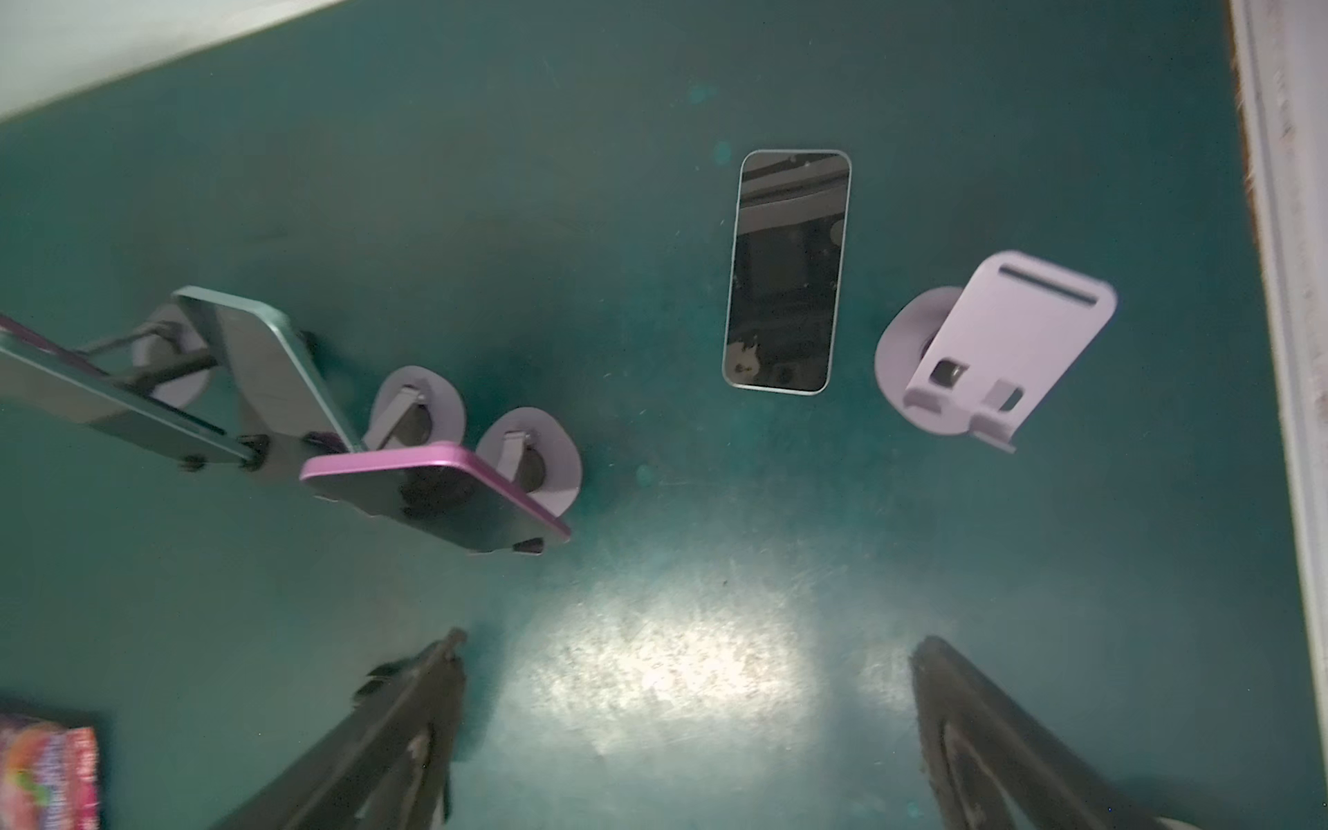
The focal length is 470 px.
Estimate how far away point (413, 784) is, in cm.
8.0
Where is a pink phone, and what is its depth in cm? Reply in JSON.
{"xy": [436, 488], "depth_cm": 20.2}
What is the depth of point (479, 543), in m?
0.29
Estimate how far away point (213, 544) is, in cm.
41.0
